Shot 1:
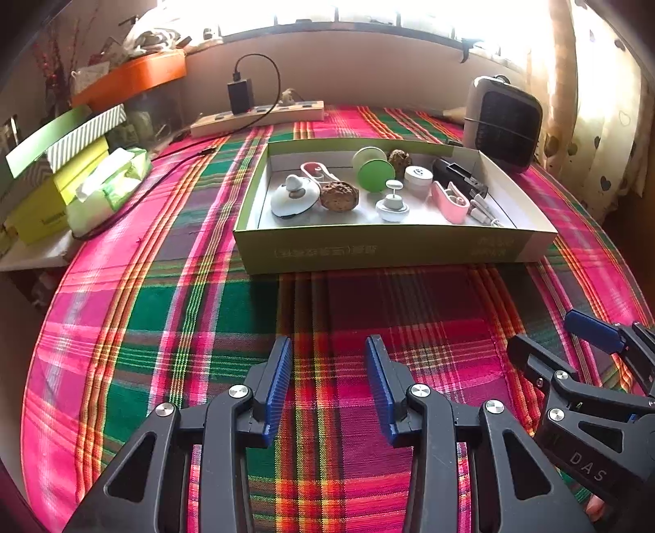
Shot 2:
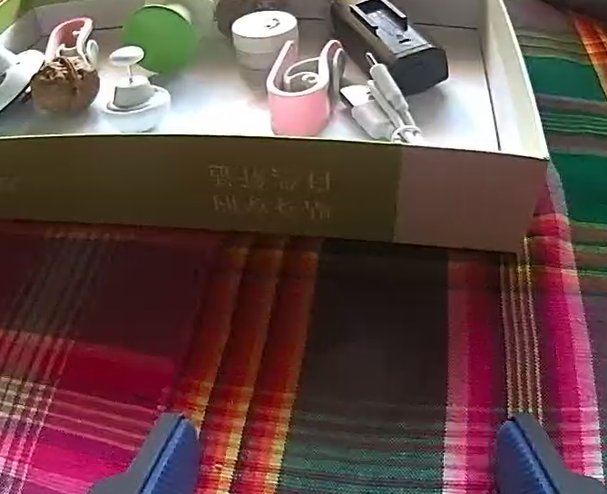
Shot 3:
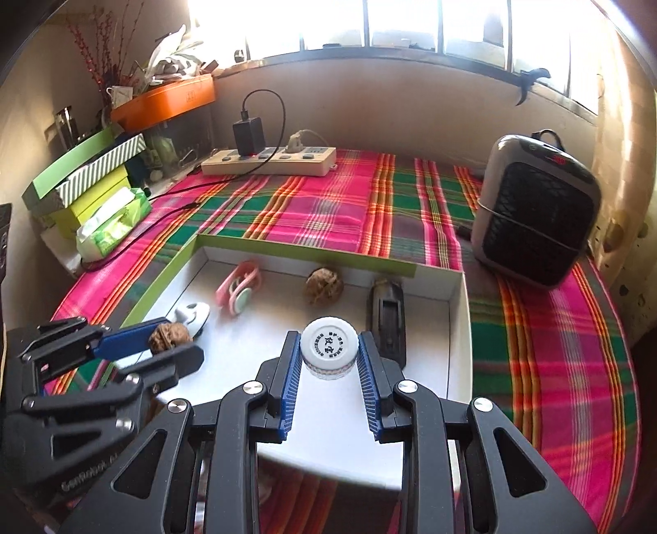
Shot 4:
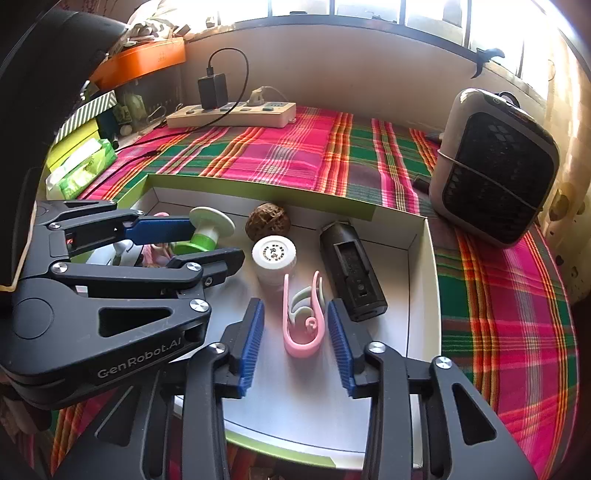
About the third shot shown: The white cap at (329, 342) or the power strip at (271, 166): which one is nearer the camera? white cap
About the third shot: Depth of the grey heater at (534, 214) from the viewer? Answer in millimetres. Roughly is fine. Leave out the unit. 152
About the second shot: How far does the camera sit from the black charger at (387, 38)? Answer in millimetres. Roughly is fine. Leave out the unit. 200
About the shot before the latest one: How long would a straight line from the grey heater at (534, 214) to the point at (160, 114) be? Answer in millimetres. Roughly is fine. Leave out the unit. 604
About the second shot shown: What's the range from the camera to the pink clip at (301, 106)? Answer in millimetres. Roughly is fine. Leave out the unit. 184
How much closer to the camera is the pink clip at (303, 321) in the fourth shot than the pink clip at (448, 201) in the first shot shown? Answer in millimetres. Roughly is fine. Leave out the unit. 75
